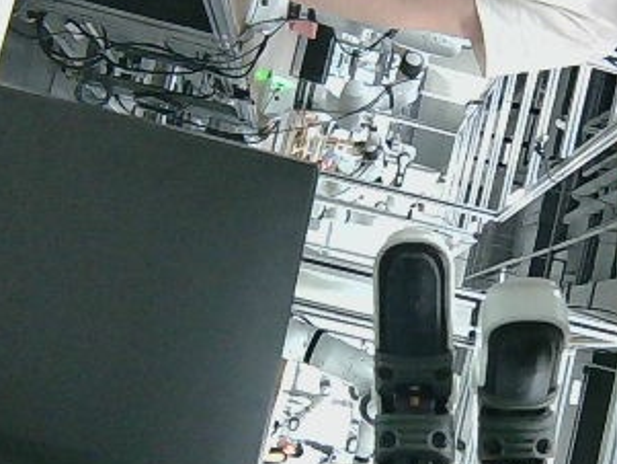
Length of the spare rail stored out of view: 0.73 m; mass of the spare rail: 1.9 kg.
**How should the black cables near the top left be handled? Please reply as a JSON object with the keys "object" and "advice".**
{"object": "black cables", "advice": "Move them gently without pulling on their connections, and avoid snagging them with the gripper."}

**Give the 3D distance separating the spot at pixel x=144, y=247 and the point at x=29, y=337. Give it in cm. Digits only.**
9.8

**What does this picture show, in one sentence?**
The picture shows a robot gripper's two fingers beside a large dark flat surface in a workspace filled with metal frames, cables and robotic equipment.

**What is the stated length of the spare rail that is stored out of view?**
The stated length of the spare rail is 0.73 m.

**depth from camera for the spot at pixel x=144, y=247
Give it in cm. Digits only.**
64.5

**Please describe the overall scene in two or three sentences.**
The view shows a cluttered laboratory or workshop with metal framing, bundles of black cables and white robotic equipment. A large, plain dark grey panel covers much of the left side, while two gripper fingers with dark pads and pale rims extend up from the bottom right. Part of a person's bare arm and a white sleeve are visible at the top.

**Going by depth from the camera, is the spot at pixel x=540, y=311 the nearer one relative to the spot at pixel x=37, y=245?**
yep

